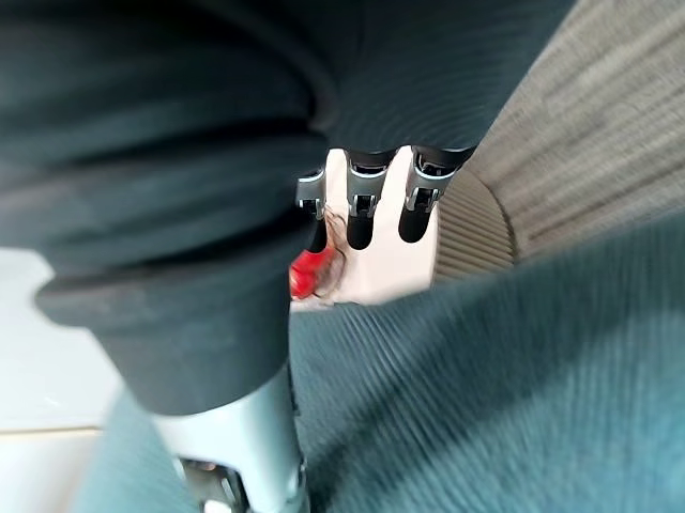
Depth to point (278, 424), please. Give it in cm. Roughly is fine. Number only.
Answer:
8
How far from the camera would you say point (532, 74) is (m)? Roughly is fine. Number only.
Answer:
0.60
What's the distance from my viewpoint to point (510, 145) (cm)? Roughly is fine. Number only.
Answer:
62
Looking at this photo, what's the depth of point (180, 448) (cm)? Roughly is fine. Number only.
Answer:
7
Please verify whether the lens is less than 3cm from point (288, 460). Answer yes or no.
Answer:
no
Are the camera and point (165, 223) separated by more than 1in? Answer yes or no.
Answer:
yes
